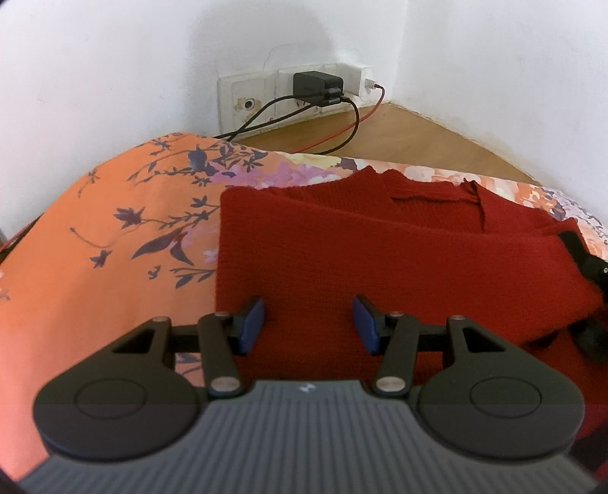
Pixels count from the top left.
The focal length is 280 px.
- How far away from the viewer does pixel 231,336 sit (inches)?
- I'd say 3.8 inches.
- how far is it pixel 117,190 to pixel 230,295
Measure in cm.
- I get 18.5 centimetres.
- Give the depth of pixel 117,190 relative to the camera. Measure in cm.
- Its depth is about 23.8 centimetres.
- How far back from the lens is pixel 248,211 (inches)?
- It's 8.0 inches away.
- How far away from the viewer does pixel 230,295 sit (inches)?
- Estimated at 6.4 inches.
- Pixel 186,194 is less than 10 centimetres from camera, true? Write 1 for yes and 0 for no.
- 0
